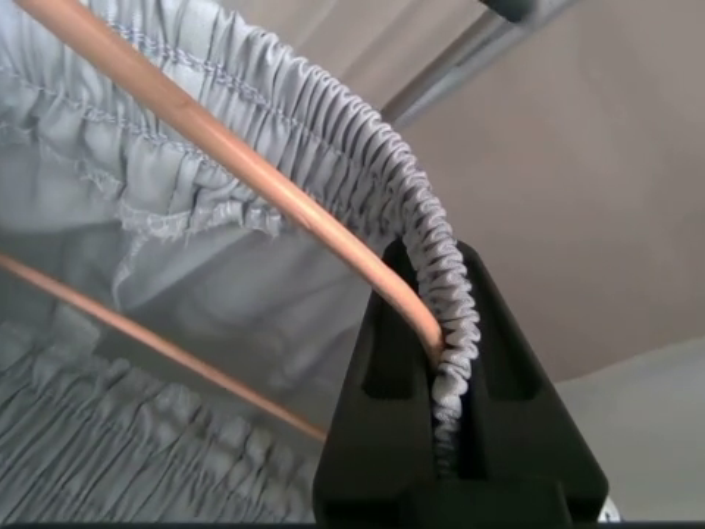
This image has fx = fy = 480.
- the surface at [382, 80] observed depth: 1436 mm
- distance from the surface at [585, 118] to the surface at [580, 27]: 202 mm
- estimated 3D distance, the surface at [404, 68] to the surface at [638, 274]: 877 mm
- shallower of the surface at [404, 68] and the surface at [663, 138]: the surface at [663, 138]
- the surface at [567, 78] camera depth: 1027 mm
